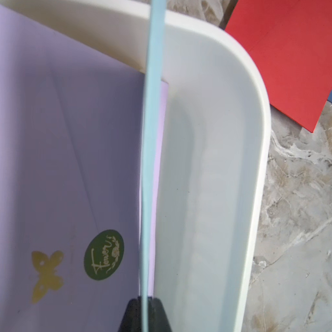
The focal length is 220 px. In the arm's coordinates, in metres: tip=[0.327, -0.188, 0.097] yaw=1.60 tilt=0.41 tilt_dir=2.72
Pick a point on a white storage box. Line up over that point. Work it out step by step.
White storage box: pixel (227, 152)
Spot straight below the gripper: (126, 240)
Offset right in the image ≈ 0.062 m
Offset up in the image ≈ 0.065 m
Image right, in the arm's axes = (cos(yaw), sin(yaw)) = (cos(1.60), sin(1.60)) = (-0.029, 1.000)
Image up, in the arm's axes = (-sin(yaw), cos(yaw)) = (-1.000, -0.029)
Move = offset right × image right + offset up × image up = 0.062 × (-0.029, 1.000) + 0.065 × (-1.000, -0.029) = (-0.067, 0.060) m
Goal = tip + move = (0.327, -0.188) + (-0.067, 0.060) = (0.260, -0.128) m
Length of the move = √((-0.067)² + 0.060²) = 0.090 m
Lined up before moving (within 0.02 m)? 0.090 ≥ 0.02, so no
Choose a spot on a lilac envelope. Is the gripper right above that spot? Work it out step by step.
Lilac envelope: pixel (67, 152)
Spot straight below the gripper: (126, 240)
Offset right in the image ≈ -0.033 m
Offset up in the image ≈ 0.065 m
Image right, in the arm's axes = (cos(yaw), sin(yaw)) = (cos(1.60), sin(1.60)) = (-0.029, 1.000)
Image up, in the arm's axes = (-sin(yaw), cos(yaw)) = (-1.000, -0.029)
Move = offset right × image right + offset up × image up = -0.033 × (-0.029, 1.000) + 0.065 × (-1.000, -0.029) = (-0.064, -0.035) m
Goal = tip + move = (0.327, -0.188) + (-0.064, -0.035) = (0.263, -0.223) m
Length of the move = √((-0.064)² + (-0.035)²) = 0.073 m
Lined up (within 0.02 m)? 0.073 ≥ 0.02, so no
